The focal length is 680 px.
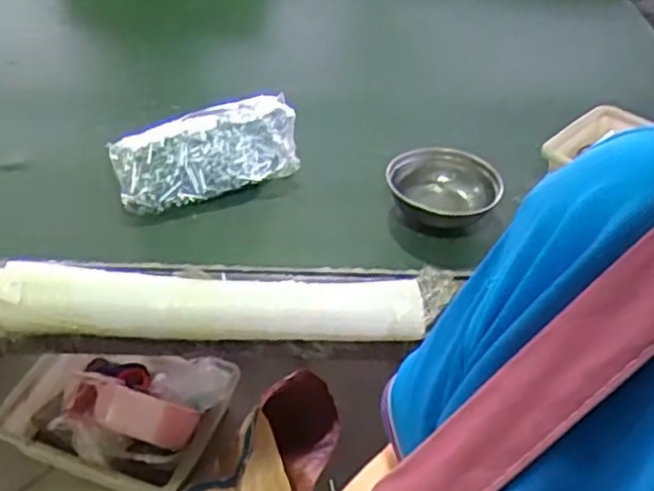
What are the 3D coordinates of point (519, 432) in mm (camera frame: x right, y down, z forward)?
(63, 61, 222)

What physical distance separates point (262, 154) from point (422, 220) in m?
0.276

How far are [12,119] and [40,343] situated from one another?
1.784 ft

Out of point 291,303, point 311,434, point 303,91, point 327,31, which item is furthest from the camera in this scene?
point 327,31

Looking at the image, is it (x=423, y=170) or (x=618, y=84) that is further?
(x=618, y=84)

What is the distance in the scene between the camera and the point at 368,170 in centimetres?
114.4

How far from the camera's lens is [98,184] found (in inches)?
42.60

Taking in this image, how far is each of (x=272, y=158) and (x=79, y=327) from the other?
388 mm

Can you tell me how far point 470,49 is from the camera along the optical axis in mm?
1483

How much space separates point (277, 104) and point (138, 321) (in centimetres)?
41.8

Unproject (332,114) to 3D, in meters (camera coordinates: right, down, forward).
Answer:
(0.011, -0.248, 1.283)

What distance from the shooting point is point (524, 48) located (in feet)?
5.128

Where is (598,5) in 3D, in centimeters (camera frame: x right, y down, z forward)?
(65.3, -57.8, 163.2)

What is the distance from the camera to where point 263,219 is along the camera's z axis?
962 millimetres

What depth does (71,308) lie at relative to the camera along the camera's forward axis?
78.0 cm

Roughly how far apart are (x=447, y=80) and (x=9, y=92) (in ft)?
2.870

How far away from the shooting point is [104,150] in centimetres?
109.4

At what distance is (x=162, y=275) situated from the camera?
2.688 feet

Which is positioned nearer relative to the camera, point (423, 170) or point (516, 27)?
point (423, 170)

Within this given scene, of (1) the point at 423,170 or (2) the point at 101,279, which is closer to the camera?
(2) the point at 101,279

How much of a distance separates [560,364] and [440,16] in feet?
4.361

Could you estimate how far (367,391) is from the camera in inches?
57.49

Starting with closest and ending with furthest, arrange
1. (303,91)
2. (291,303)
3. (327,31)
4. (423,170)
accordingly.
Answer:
(291,303) → (423,170) → (303,91) → (327,31)
